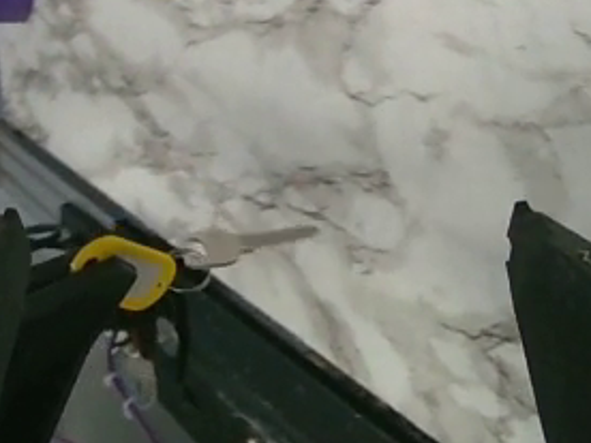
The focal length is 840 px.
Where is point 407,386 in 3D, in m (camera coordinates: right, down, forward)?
(0.052, 0.075, 0.398)

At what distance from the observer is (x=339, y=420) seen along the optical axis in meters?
0.458

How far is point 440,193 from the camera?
0.343 meters

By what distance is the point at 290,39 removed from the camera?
397mm

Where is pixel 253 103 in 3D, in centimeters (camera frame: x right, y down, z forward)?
(-2.2, -6.2, 43.9)

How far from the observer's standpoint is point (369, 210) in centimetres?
38.4

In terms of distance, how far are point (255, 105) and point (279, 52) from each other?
4.1cm

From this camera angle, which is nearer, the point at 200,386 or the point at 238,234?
the point at 238,234

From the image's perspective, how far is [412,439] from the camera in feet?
1.350

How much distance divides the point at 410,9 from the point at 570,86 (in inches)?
3.08

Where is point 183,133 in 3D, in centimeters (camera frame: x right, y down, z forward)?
(-6.9, -5.4, 51.3)

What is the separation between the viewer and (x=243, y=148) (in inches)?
18.12

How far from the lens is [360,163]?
0.380 m

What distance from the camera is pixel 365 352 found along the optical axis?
1.371ft

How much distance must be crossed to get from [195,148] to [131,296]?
0.763 ft

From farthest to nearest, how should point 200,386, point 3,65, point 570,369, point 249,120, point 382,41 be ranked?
point 3,65 → point 200,386 → point 249,120 → point 382,41 → point 570,369

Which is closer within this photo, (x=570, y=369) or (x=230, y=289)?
(x=570, y=369)

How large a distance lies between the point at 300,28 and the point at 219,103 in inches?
3.69

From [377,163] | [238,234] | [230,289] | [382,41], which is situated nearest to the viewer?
[382,41]

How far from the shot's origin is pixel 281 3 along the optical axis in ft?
1.290

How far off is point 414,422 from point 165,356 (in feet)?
0.845

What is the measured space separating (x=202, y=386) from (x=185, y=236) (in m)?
0.105

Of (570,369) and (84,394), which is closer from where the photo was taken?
(570,369)
